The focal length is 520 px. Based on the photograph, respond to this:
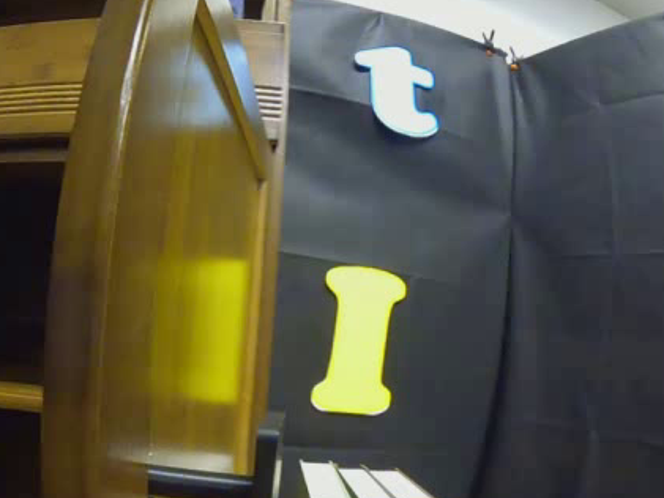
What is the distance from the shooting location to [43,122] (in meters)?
0.352

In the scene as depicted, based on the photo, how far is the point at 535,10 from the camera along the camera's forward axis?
1.676 meters

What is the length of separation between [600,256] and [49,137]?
940 millimetres

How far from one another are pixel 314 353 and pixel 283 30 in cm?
70.7

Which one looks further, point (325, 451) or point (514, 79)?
point (514, 79)

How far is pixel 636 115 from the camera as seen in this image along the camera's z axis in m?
0.881

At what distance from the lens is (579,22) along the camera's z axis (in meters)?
1.791

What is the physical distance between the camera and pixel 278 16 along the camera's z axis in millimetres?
453

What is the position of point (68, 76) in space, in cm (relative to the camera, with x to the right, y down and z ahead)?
(-21.1, -17.9, 37.0)

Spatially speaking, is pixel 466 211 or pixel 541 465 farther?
pixel 466 211

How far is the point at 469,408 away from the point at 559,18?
1751mm

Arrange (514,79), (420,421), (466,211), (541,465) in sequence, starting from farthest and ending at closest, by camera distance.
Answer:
(514,79) → (466,211) → (420,421) → (541,465)

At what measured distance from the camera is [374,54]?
1.153m

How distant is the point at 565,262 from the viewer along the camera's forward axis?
985mm

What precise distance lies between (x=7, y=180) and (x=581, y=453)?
3.337ft

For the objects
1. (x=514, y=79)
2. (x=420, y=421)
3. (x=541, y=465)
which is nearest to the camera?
(x=541, y=465)

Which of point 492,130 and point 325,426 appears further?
point 492,130

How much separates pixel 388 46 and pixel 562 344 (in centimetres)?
87.7

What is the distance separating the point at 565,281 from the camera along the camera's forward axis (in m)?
0.973

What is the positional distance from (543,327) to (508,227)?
0.902 feet

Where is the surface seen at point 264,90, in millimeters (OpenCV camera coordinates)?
(-50, -151, 401)

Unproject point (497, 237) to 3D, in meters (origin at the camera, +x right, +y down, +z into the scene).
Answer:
(0.378, -0.042, 1.118)

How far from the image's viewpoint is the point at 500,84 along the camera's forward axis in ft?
4.058
